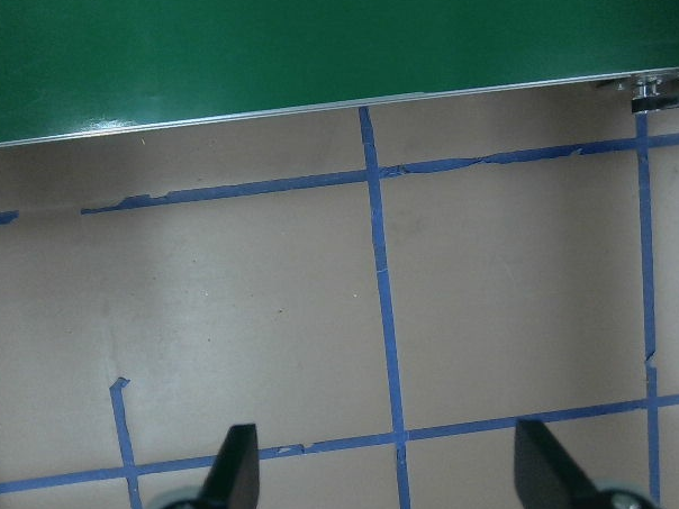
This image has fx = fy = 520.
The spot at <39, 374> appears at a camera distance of 461 mm.
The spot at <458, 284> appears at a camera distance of 464 mm.
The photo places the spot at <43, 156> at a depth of 439 mm.
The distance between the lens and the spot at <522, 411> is 479 mm.
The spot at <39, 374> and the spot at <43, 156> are 190 mm apart.
